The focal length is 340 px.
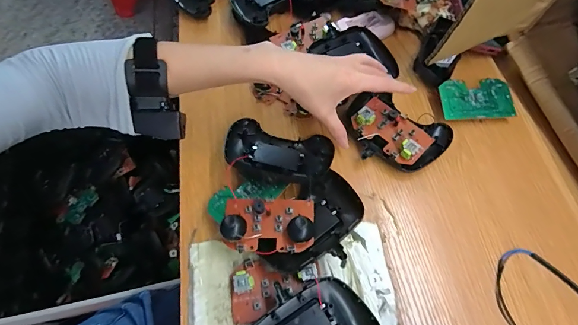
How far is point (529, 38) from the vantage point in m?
0.459

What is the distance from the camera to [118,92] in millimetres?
318

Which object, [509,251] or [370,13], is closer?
[509,251]

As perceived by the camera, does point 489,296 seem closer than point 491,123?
Yes

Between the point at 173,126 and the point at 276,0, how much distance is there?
0.273 meters

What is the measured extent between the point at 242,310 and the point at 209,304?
3.5cm

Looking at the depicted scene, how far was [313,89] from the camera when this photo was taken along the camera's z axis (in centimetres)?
35.3

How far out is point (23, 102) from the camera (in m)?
0.278

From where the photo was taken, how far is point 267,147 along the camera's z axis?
395 mm

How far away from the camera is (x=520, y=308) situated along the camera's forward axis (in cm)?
33.9

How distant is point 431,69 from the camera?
1.448 ft

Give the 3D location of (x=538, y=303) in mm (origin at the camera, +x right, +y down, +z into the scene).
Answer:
(250, 142, 340)

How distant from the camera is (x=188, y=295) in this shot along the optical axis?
1.139ft

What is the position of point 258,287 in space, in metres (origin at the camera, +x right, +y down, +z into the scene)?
(-0.030, 0.125, 0.343)

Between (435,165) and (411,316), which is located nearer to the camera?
(411,316)

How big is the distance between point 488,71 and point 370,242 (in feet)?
1.014

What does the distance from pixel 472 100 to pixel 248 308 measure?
0.365m

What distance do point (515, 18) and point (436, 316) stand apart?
1.156ft

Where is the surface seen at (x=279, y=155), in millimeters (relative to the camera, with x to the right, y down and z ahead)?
(-11, -8, 387)

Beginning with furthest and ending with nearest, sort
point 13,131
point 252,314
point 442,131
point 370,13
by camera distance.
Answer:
point 370,13, point 442,131, point 252,314, point 13,131

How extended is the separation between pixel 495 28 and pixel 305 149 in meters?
0.268

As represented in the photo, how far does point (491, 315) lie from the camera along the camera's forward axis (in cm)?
33.8

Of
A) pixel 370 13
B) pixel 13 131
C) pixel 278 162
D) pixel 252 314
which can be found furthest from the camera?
pixel 370 13
